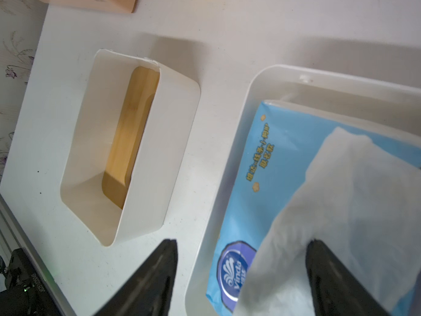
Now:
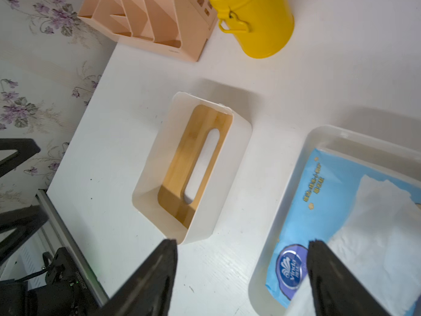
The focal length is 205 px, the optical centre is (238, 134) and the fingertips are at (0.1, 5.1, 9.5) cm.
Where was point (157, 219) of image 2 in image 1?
[93, 214]
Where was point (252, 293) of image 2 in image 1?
[190, 306]
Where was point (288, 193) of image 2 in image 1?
[229, 171]
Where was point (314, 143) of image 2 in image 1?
[266, 96]
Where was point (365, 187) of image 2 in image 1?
[325, 150]
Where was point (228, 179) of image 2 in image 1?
[171, 156]
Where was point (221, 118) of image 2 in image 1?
[157, 79]
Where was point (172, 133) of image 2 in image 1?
[103, 104]
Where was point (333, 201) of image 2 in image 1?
[283, 176]
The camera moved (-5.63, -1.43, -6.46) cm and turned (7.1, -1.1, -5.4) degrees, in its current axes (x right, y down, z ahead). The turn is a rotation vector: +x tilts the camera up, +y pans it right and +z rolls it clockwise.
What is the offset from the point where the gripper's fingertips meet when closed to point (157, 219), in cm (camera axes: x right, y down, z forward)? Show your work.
In image 1: (93, 214)
Lens distortion: small
Without the rotation = (93, 214) rotated by (-7.1, 1.1, 5.4) degrees = (83, 229)
Parallax in x = 83 − 157 = -74 px
Pixels from centre = 83 − 238 = -155 px
Depth = (focal length × move right − pixels from centre × move ahead) ÷ parallax = (205 × (-5.63) − (-155) × (-6.46)) ÷ (-74) = (-1154.15 − 1001.3) ÷ (-74) = -2155.45 ÷ (-74) = 29.1 cm
Right of the camera ≈ -11.4 cm
Down from the camera ≈ 11.2 cm
Offset = (right, down, depth) − fingertips = (-11.4, 11.2, 29.1) − (0.1, 5.1, 9.5) = (-11.5, 6.1, 19.6) cm
Would the fingertips close on that exact spot? no
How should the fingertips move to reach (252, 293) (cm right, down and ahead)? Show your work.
In image 1: (190, 306)
Lens distortion: small
Without the rotation = (190, 306) rotated by (-7.1, 1.1, 5.4) degrees = (169, 347)
Parallax in x = 169 − 252 = -83 px
Pixels from centre = 169 − 238 = -69 px
Depth = (focal length × move right − pixels from centre × move ahead) ÷ parallax = (205 × (-5.63) − (-69) × (-6.46)) ÷ (-83) = (-1154.15 − 445.74) ÷ (-83) = -1599.89 ÷ (-83) = 19.3 cm
Right of the camera ≈ 1.3 cm
Down from the camera ≈ 14.0 cm
Offset = (right, down, depth) − fingertips = (1.3, 14.0, 19.3) − (0.1, 5.1, 9.5) = (1.2, 8.9, 9.8) cm
Would the fingertips close on that exact spot? no
